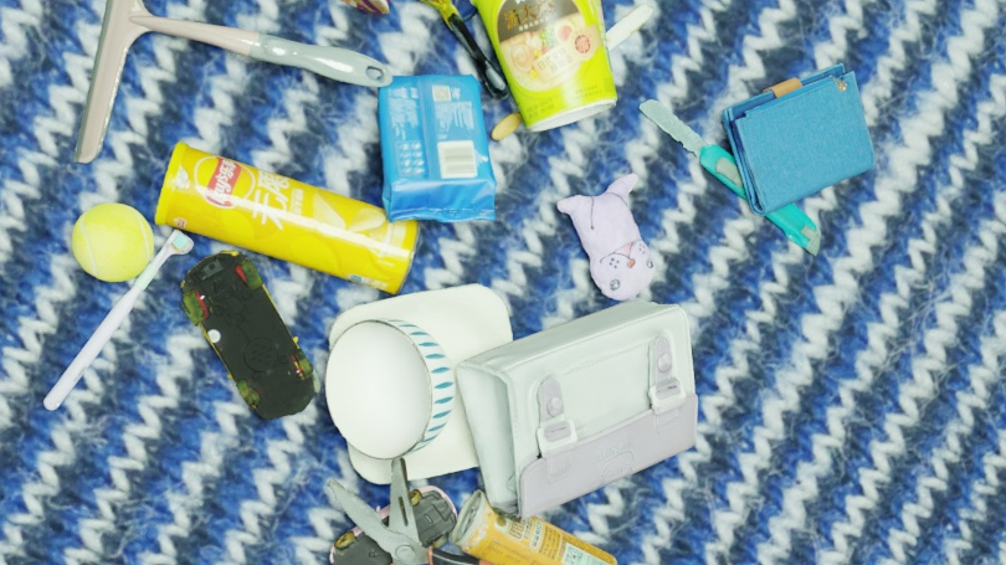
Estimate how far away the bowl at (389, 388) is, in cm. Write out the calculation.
Edges: (389, 318), (389, 459)
Real size across the view ≈ 11.7 cm
Size in the image = 459 - 318 = 141 px
Focal length ≈ 1140 px
Depth = focal length * real size / size in the image = 1140 * 11.7 / 141 = 94.6 cm
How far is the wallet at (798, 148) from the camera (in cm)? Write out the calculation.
Edges: (735, 161), (864, 114)
Real size across the view ≈ 12.6 cm
Size in the image = sqrt((864 - 735)^2 + (161 - 114)^2) = 137 px
Depth = focal length * real size / size in the image = 1140 * 12.6 / 137 = 104.8 cm
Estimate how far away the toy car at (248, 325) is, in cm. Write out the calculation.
Edges: (203, 259), (292, 415)
Real size across the view ≈ 15.4 cm
Size in the image = sqrt((292 - 203)^2 + (415 - 259)^2) = 180 px
Depth = focal length * real size / size in the image = 1140 * 15.4 / 180 = 97.5 cm
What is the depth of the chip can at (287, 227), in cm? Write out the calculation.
Edges: (163, 182), (414, 255)
Real size across the view ≈ 22.1 cm
Size in the image = sqrt((414 - 163)^2 + (255 - 182)^2) = 261 px
Depth = focal length * real size / size in the image = 1140 * 22.1 / 261 = 96.5 cm
